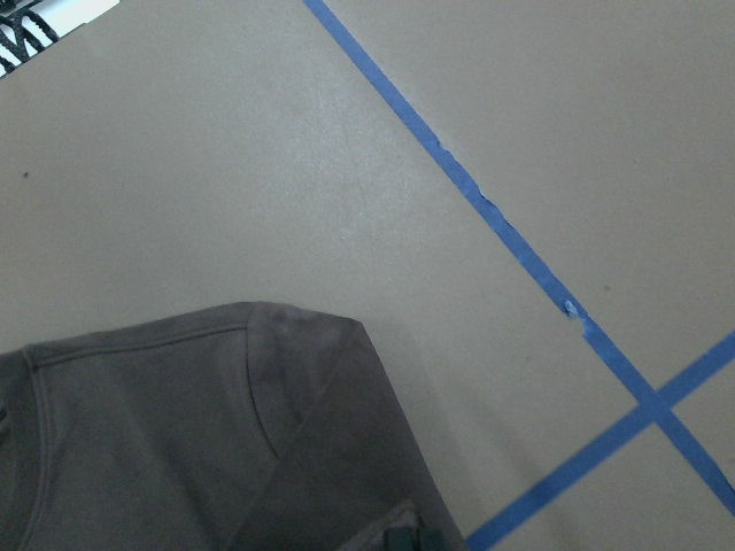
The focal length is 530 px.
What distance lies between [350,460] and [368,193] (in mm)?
144

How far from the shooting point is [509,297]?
0.276m

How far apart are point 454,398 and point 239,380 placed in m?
0.112

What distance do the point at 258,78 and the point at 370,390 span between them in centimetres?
20.5

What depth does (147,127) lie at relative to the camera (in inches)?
13.02

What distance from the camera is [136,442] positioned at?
27.5 cm

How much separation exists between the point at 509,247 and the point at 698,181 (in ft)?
0.350

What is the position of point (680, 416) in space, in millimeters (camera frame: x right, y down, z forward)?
(147, 67, 251)

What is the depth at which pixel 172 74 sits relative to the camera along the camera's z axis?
34.0 cm

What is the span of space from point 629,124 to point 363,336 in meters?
0.189

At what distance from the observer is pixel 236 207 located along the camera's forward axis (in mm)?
308

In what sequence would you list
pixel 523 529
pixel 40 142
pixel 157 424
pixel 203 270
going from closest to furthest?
pixel 523 529 → pixel 157 424 → pixel 203 270 → pixel 40 142

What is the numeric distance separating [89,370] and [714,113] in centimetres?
37.2

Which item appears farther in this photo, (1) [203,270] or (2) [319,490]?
(1) [203,270]

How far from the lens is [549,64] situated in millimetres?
312

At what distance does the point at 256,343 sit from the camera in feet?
0.929

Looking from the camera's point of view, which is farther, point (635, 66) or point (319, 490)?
point (635, 66)

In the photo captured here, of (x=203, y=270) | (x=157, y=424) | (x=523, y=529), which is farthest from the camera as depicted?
(x=203, y=270)

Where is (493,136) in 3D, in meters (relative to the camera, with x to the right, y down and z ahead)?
(0.071, -0.079, 0.303)

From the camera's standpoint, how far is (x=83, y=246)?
0.312 meters

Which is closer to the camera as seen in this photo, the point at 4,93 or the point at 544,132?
the point at 544,132

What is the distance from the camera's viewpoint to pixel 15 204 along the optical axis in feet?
1.067

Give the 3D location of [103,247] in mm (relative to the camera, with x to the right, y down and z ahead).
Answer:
(-155, -15, 310)
